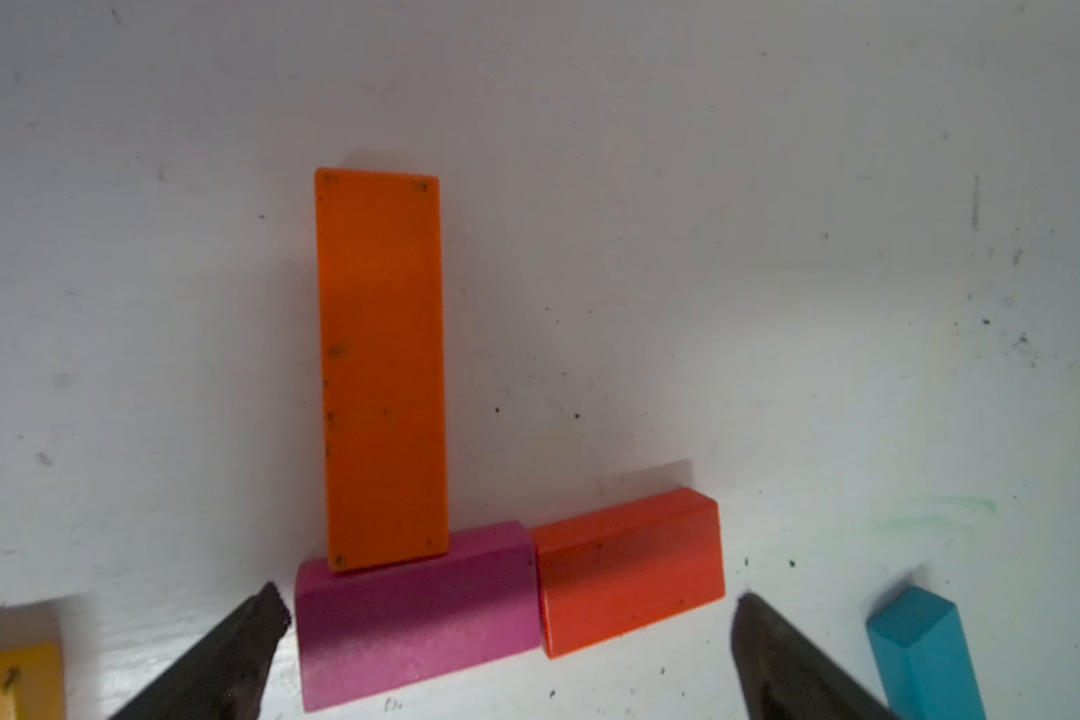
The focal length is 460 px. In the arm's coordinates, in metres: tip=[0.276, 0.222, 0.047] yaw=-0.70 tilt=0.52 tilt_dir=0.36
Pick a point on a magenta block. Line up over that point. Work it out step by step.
Magenta block: at (415, 611)
Where the gripper would land: (470, 564)
Gap right in the picture ≈ -0.014 m
Gap up in the picture ≈ -0.011 m
Picture right, in the arm's axes = (cos(yaw), sin(yaw)) = (cos(-0.70), sin(-0.70)) = (0.765, -0.644)
Picture up, in the arm's axes = (-sin(yaw), cos(yaw)) = (0.644, 0.765)
Move = gap right × picture right + gap up × picture up = -0.014 × (0.765, -0.644) + (-0.011) × (0.644, 0.765) = (-0.018, 0.001) m
Target = tip + move = (0.276, 0.222) + (-0.018, 0.001) = (0.258, 0.223) m
Distance to move = √((-0.018)² + 0.001²) = 0.018 m
Already lined up (within 0.02 m)? 0.018 < 0.02, so yes
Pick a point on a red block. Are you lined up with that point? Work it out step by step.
Red block: at (626, 567)
Where the gripper would land: (470, 564)
Gap right in the picture ≈ 0.046 m
Gap up in the picture ≈ -0.006 m
Picture right, in the arm's axes = (cos(yaw), sin(yaw)) = (cos(-0.70), sin(-0.70)) = (0.765, -0.644)
Picture up, in the arm's axes = (-sin(yaw), cos(yaw)) = (0.644, 0.765)
Move = gap right × picture right + gap up × picture up = 0.046 × (0.765, -0.644) + (-0.006) × (0.644, 0.765) = (0.031, -0.034) m
Target = tip + move = (0.276, 0.222) + (0.031, -0.034) = (0.307, 0.188) m
Distance to move = √(0.031² + (-0.034)²) = 0.046 m
Lined up (within 0.02 m)? 0.046 ≥ 0.02, so no
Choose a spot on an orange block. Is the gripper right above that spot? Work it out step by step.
Orange block: at (384, 369)
Where the gripper would land: (470, 564)
Gap right in the picture ≈ -0.022 m
Gap up in the picture ≈ 0.047 m
Picture right, in the arm's axes = (cos(yaw), sin(yaw)) = (cos(-0.70), sin(-0.70)) = (0.765, -0.644)
Picture up, in the arm's axes = (-sin(yaw), cos(yaw)) = (0.644, 0.765)
Move = gap right × picture right + gap up × picture up = -0.022 × (0.765, -0.644) + 0.047 × (0.644, 0.765) = (0.013, 0.050) m
Target = tip + move = (0.276, 0.222) + (0.013, 0.050) = (0.289, 0.272) m
Distance to move = √(0.013² + 0.050²) = 0.052 m
Lined up (within 0.02 m)? 0.052 ≥ 0.02, so no
